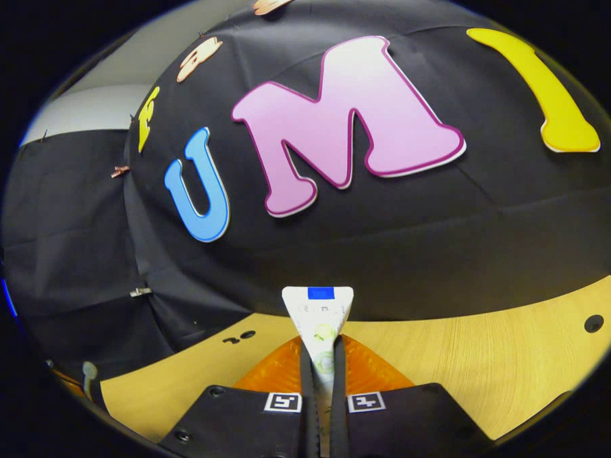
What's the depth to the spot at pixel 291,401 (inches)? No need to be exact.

The spot at pixel 291,401 sits about 2 in away.

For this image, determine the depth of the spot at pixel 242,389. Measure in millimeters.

The spot at pixel 242,389 sits about 64 mm away.

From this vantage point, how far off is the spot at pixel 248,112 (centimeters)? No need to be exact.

I'd say 36 cm.

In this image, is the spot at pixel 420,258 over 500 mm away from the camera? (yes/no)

No

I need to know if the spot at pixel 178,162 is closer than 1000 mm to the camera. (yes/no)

Yes

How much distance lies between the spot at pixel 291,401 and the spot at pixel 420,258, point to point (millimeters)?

About 307 mm apart.

